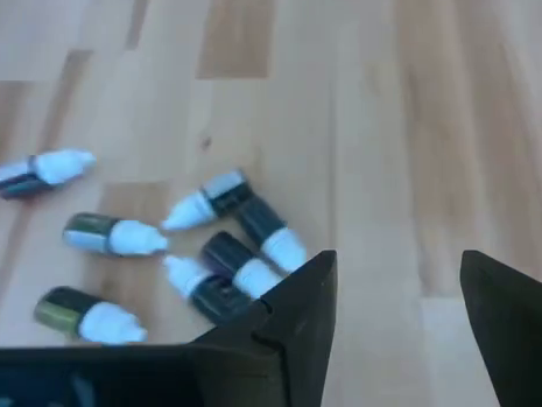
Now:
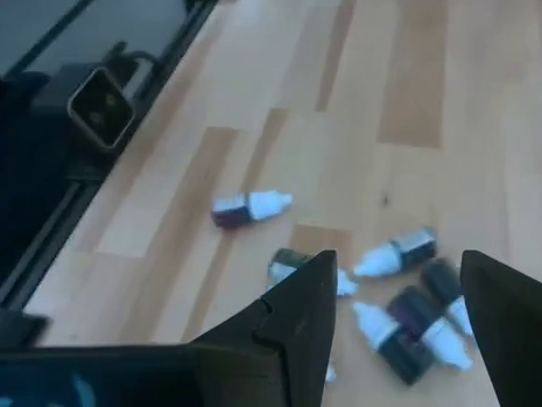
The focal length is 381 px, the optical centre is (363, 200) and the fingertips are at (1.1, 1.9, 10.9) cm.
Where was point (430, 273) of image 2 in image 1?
[244, 215]
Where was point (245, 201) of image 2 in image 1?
[30, 166]
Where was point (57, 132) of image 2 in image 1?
out of view
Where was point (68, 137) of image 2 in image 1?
out of view
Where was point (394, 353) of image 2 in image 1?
[206, 303]
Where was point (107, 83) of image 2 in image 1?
out of view
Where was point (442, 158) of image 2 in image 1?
[268, 87]
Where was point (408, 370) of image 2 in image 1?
[220, 316]
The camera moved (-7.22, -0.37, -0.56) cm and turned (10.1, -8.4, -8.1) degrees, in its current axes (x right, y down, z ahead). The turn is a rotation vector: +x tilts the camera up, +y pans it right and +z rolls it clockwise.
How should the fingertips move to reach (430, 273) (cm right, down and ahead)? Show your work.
In image 1: (244, 215)
Lens distortion: small
Corrected for the turn = (244, 215) rotated by (-10.1, 8.4, 8.1) degrees = (296, 269)
Parallax in x = 296 − 430 = -134 px
Pixels from centre = 296 − 363 = -67 px
Depth = (focal length × move right − pixels from centre × move ahead) ÷ parallax = (381 × (-7.22) − (-67) × (-0.56)) ÷ (-134) = (-2750.82 − 37.52) ÷ (-134) = -2788.34 ÷ (-134) = 20.8 cm
Right of the camera = (x − centre x) × depth ÷ focal length = (430 − 363) × 20.8 ÷ 381 = 3.7 cm
Down from the camera = (y − centre y) × depth ÷ focal length = (273 − 200) × 20.8 ÷ 381 = 4.0 cm
Offset = (right, down, depth) − fingertips = (3.7, 4.0, 20.8) − (1.1, 1.9, 10.9) = (2.6, 2.1, 9.9) cm
Between the fingers? no
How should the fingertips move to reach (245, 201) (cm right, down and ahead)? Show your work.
In image 1: (30, 166)
Lens distortion: small
Corrected for the turn = (30, 166) rotated by (-10.1, 8.4, 8.1) degrees = (123, 195)
Parallax in x = 123 − 245 = -122 px
Pixels from centre = 123 − 363 = -240 px
Depth = (focal length × move right − pixels from centre × move ahead) ÷ parallax = (381 × (-7.22) − (-240) × (-0.56)) ÷ (-122) = (-2750.82 − 134.4) ÷ (-122) = -2885.22 ÷ (-122) = 23.6 cm
Right of the camera = (x − centre x) × depth ÷ focal length = (245 − 363) × 23.6 ÷ 381 = -7.3 cm
Down from the camera = (y − centre y) × depth ÷ focal length = (201 − 200) × 23.6 ÷ 381 = 0.1 cm
Offset = (right, down, depth) − fingertips = (-7.3, 0.1, 23.6) − (1.1, 1.9, 10.9) = (-8.4, -1.8, 12.7) cm
Between the fingers? no
